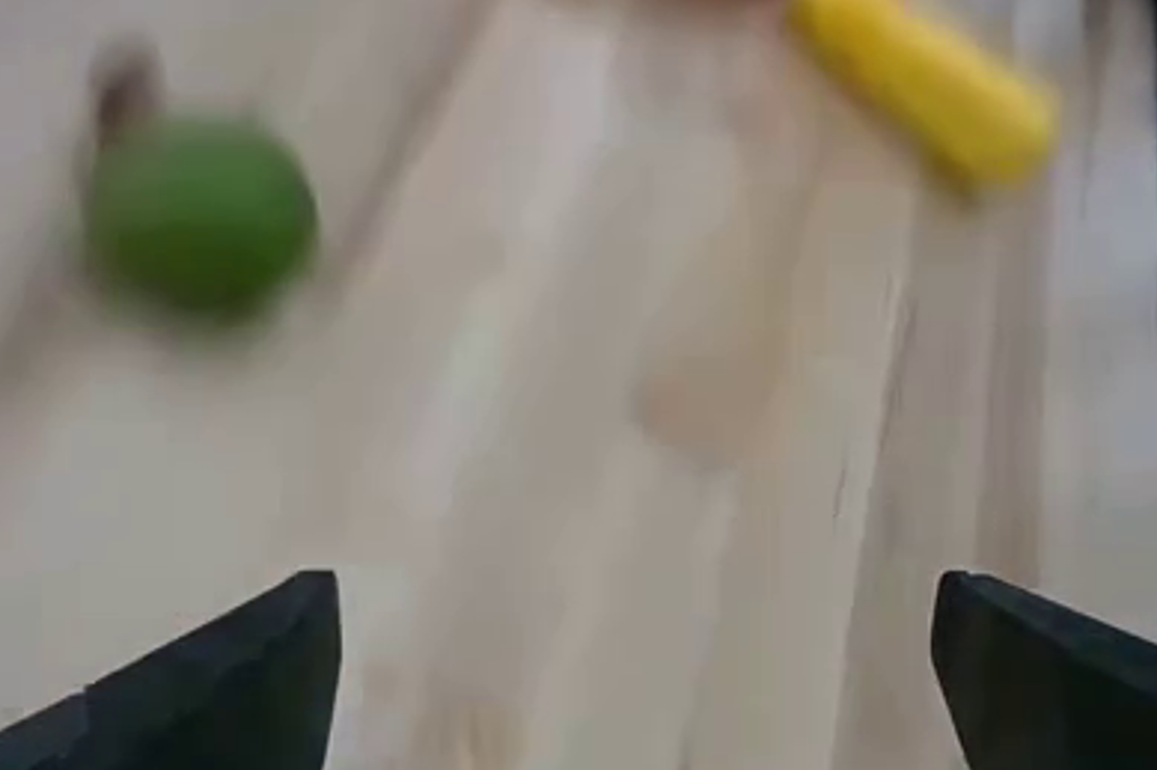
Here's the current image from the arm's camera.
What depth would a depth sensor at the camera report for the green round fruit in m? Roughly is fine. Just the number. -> 0.21
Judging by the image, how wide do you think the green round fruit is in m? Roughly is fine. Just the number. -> 0.05
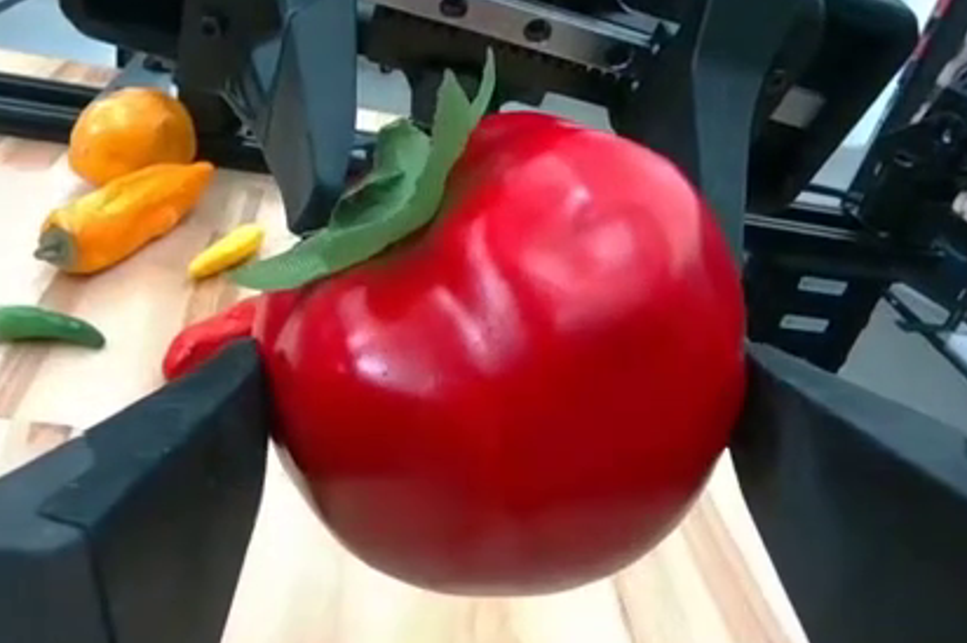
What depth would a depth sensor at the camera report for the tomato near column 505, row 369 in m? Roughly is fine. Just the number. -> 0.08
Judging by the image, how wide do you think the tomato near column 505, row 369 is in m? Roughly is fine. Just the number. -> 0.06
